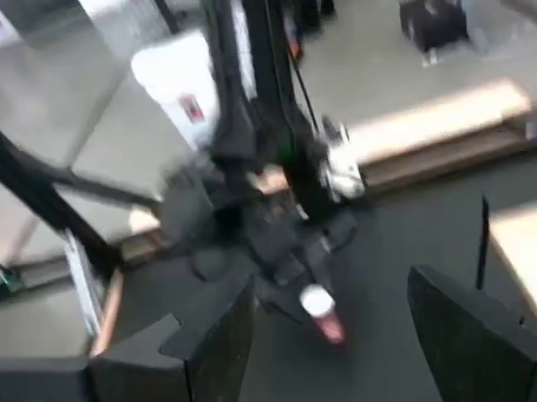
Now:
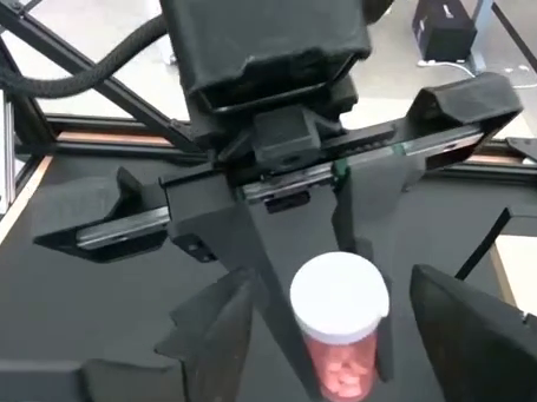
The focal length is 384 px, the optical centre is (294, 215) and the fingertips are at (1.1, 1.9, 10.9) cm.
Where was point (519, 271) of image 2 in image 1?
[523, 257]
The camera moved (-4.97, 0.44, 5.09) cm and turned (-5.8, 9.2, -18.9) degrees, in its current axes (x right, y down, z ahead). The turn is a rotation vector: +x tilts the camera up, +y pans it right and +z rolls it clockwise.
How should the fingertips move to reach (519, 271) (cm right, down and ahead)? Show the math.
In image 1: (523, 257)
Lens distortion: small
Without the rotation = (523, 257) rotated by (5.8, -9.2, 18.9) degrees = (428, 273)
Shift in x = 428 - 519 = -91 px
Pixels from centre = 428 - 294 = 134 px
Depth = (focal length · move right - pixels from centre · move ahead) / shift = (384 · (-4.97) - 134 · 5.09) / (-91) = (-1908.48 - 682.06) / (-91) = -2590.54 / (-91) = 28.5 cm
Right of the camera ≈ 16.9 cm
Down from the camera ≈ 4.2 cm
Offset = (right, down, depth) - fingertips = (16.9, 4.2, 28.5) - (1.1, 1.9, 10.9) = (15.8, 2.3, 17.6) cm
Is that point where the fingertips would close? no
